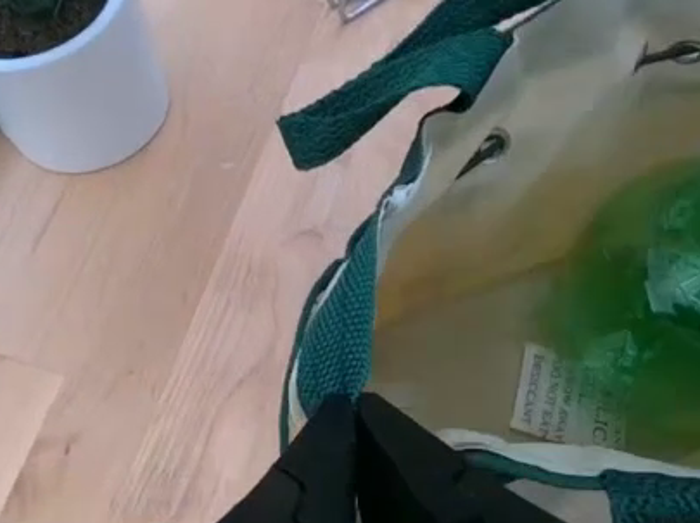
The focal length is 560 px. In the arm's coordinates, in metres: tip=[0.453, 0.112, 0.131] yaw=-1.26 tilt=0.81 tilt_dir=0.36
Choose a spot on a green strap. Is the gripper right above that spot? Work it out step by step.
Green strap: at (451, 50)
Going straight down, the gripper lands at: (336, 505)
Gap right in the image ≈ 0.026 m
Gap up in the image ≈ 0.072 m
Image right, in the arm's axes = (cos(yaw), sin(yaw)) = (cos(-1.26), sin(-1.26)) = (0.306, -0.952)
Image up, in the arm's axes = (-sin(yaw), cos(yaw)) = (0.952, 0.306)
Move = gap right × image right + gap up × image up = 0.026 × (0.306, -0.952) + 0.072 × (0.952, 0.306) = (0.076, -0.003) m
New position = tip + move = (0.453, 0.112) + (0.076, -0.003) = (0.529, 0.109) m
Distance to move = √(0.076² + (-0.003)²) = 0.076 m
Lined up (within 0.02 m)? 0.076 ≥ 0.02, so no
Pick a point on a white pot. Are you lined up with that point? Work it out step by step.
White pot: at (75, 100)
Going straight down, the gripper lands at: (336, 505)
Gap right in the image ≈ -0.116 m
Gap up in the image ≈ 0.175 m
Image right, in the arm's axes = (cos(yaw), sin(yaw)) = (cos(-1.26), sin(-1.26)) = (0.306, -0.952)
Image up, in the arm's axes = (-sin(yaw), cos(yaw)) = (0.952, 0.306)
Move = gap right × image right + gap up × image up = -0.116 × (0.306, -0.952) + 0.175 × (0.952, 0.306) = (0.131, 0.164) m
New position = tip + move = (0.453, 0.112) + (0.131, 0.164) = (0.584, 0.276) m
Distance to move = √(0.131² + 0.164²) = 0.210 m
Lined up (within 0.02 m)? 0.210 ≥ 0.02, so no
